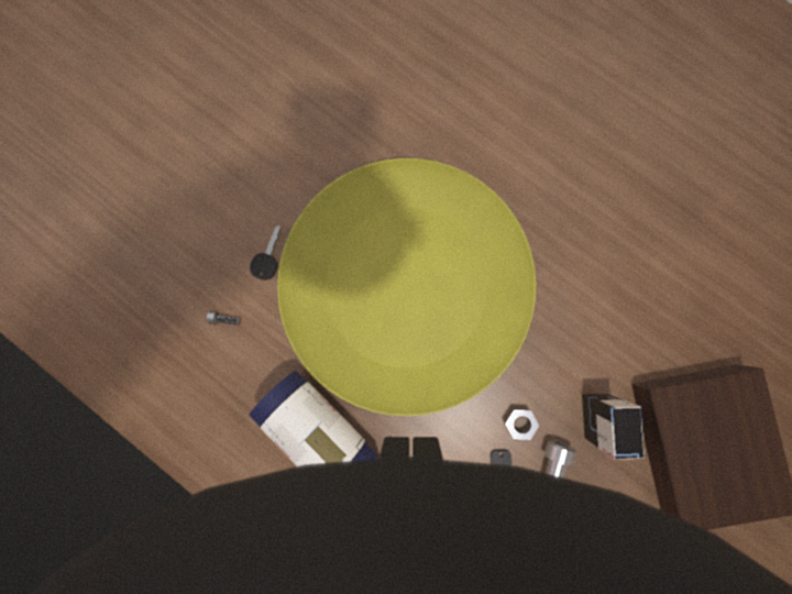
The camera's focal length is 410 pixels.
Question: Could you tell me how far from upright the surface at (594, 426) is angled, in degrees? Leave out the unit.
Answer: 0

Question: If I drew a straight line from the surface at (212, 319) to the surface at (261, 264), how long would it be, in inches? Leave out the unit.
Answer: 3

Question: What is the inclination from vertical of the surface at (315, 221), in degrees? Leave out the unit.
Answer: 60

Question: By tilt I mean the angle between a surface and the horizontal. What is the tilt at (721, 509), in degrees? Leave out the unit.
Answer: 0

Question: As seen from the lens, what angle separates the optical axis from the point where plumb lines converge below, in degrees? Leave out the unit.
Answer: 4

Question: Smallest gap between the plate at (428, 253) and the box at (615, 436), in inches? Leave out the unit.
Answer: 3

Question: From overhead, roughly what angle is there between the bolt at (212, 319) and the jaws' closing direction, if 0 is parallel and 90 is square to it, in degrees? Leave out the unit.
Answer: 7

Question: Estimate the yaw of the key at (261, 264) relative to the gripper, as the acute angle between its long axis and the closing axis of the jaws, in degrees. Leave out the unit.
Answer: 69

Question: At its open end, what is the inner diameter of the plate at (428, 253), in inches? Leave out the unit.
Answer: 9

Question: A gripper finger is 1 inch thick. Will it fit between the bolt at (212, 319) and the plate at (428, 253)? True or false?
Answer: true

